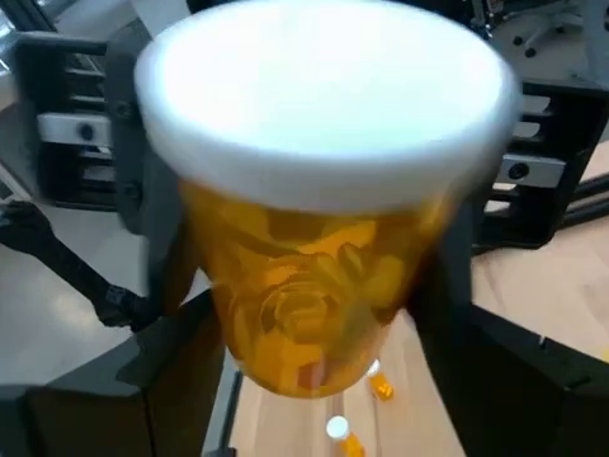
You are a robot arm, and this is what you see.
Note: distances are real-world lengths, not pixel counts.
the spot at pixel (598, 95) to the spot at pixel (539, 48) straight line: 383.0 cm
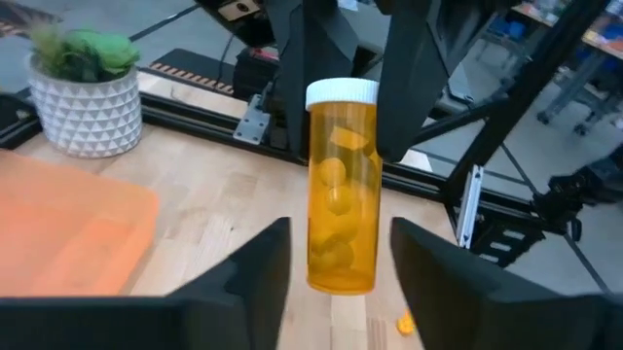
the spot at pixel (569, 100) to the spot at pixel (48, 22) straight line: 506.0 cm
